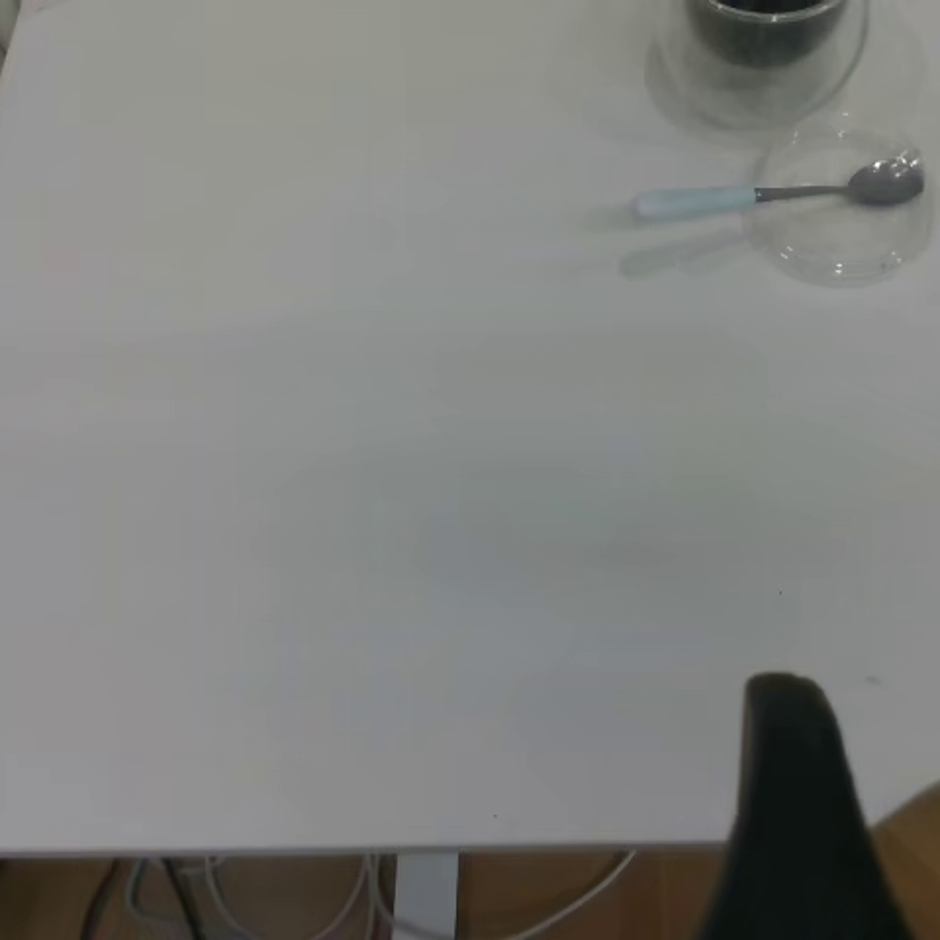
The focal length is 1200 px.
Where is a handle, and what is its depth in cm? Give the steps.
Pixel: (662, 204)
Edge pixels: (633, 207), (756, 200)
Span in pixels = sqrt((756 - 633)**2 + (207 - 200)**2) = 123 px
Real span ~ 5.8 cm
Depth = focal length * real span / span in pixels = 1200 * 5.8 / 123 = 56.6 cm
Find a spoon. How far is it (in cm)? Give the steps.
Pixel: (892, 181)
Edge pixels: (638, 217), (923, 176)
Span in pixels = sqrt((923 - 638)**2 + (217 - 176)**2) = 288 px
Real span ~ 13.5 cm
Depth = focal length * real span / span in pixels = 1200 * 13.5 / 288 = 56.2 cm
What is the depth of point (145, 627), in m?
0.490
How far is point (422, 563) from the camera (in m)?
0.498
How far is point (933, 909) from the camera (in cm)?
129.9
